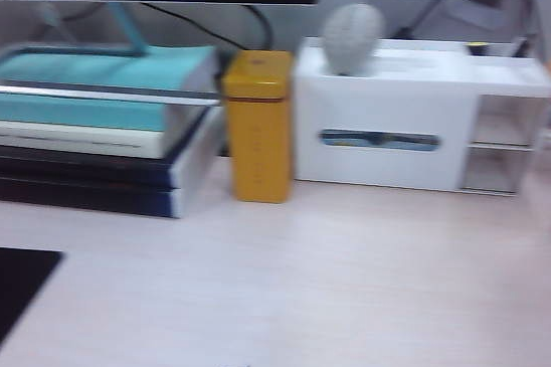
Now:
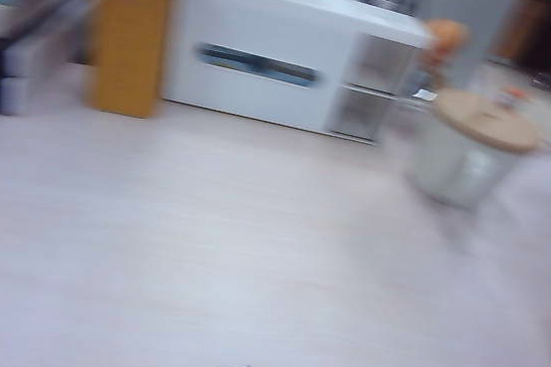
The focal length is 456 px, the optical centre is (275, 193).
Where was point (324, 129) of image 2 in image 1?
[456, 187]
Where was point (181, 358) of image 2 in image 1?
out of view
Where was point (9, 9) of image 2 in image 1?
[163, 133]
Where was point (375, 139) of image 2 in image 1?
[516, 190]
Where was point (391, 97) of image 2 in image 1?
[526, 148]
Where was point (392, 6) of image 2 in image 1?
[513, 50]
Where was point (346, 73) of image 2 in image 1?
[468, 133]
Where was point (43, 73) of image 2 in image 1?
[195, 176]
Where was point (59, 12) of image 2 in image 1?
[203, 120]
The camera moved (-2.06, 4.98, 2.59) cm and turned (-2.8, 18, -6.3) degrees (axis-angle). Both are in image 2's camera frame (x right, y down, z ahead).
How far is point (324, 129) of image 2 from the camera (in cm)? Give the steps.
Match in image 1: (456, 187)
Lens distortion: small
Without the rotation = (456, 187) rotated by (2.8, -18, 6.3) degrees = (305, 177)
Disparity in y = 177 − 129 = 48 px
Pixels from centre = 177 − 193 = -16 px
Depth = (focal length × move down − pixels from centre × move ahead) / disparity = (456 × 4.98 − (-16) × 2.59) / 48 = (2270.88 − (-41.44)) / 48 = 2312.32 / 48 = 48.2 cm
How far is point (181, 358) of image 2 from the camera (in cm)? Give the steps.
Match in image 1: out of view, so can't triangulate
Depth by eye ≈ 23.7 cm
